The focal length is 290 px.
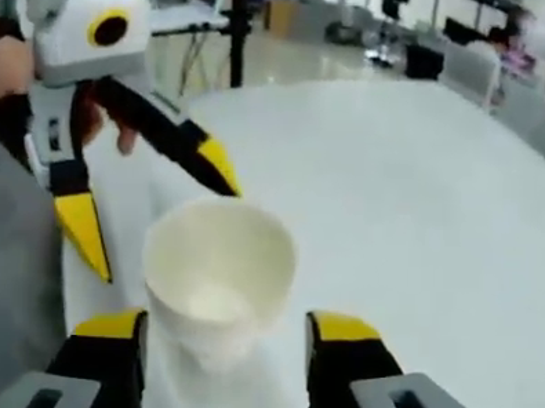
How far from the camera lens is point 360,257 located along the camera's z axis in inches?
11.55

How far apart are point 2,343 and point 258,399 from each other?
20.7 centimetres

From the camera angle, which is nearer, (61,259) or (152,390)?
(152,390)

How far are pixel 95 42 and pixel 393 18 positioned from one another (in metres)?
5.066

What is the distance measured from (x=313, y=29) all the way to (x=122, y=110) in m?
5.515

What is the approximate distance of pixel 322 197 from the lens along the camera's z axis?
35.5 cm

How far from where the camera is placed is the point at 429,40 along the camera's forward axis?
3916 millimetres

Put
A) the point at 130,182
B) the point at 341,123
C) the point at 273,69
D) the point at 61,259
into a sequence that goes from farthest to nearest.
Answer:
the point at 273,69, the point at 341,123, the point at 130,182, the point at 61,259

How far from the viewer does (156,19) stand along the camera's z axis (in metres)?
0.479

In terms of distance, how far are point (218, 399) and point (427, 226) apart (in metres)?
0.305

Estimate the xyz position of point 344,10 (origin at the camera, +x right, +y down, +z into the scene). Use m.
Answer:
(1.547, -3.657, 4.662)

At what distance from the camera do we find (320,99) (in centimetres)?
59.8

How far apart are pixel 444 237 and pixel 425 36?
5.394 metres

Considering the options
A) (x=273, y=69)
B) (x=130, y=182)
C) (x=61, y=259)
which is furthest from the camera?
(x=273, y=69)

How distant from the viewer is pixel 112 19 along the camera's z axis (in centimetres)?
13.4

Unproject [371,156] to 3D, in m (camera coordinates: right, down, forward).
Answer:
(0.160, -0.073, 0.447)

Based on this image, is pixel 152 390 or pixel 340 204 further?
pixel 340 204

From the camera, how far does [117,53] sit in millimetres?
158

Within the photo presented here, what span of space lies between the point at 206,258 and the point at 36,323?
0.192 meters

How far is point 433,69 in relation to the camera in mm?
3526

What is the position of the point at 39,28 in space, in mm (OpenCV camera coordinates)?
(-147, -115, 119)

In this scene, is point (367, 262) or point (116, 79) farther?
point (367, 262)

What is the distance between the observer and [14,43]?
141mm
